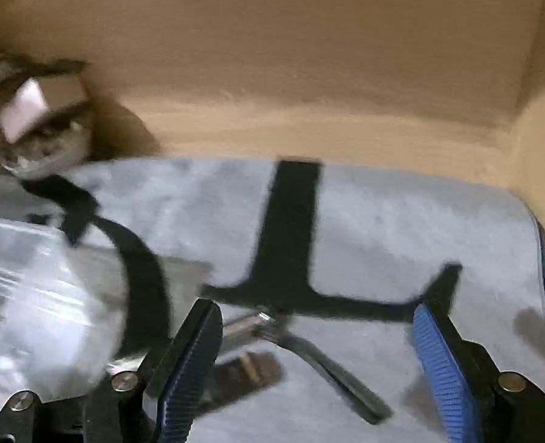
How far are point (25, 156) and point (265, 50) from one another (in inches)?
9.90

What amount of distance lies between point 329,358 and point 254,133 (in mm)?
233

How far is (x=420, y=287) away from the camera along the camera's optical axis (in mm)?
236

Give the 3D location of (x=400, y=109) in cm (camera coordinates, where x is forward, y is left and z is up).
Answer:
(31.5, -11.4, 10.2)

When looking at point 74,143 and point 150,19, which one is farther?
point 74,143

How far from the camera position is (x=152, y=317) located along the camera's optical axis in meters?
0.234

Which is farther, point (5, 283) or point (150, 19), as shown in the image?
point (150, 19)

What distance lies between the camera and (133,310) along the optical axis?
238mm

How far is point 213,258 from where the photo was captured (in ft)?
0.871

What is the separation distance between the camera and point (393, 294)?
234mm

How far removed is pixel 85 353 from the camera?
214 mm

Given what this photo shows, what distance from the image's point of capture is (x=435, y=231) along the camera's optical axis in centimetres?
25.7

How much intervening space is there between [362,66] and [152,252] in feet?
0.753

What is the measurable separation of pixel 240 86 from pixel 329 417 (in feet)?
0.925

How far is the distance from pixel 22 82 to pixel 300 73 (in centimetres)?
27.4

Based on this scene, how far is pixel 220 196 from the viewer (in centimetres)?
30.6

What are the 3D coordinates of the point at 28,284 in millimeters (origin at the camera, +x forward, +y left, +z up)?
(242, 189, -48)

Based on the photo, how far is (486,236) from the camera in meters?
0.239

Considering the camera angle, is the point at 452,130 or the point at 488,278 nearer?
the point at 488,278

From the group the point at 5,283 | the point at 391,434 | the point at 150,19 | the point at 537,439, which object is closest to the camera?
the point at 537,439

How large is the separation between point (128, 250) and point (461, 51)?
316mm

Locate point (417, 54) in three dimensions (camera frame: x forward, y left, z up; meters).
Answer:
(0.277, -0.119, 0.141)

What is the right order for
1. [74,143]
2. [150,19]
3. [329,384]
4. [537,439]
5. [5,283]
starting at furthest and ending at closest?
[74,143] > [150,19] > [5,283] > [329,384] > [537,439]
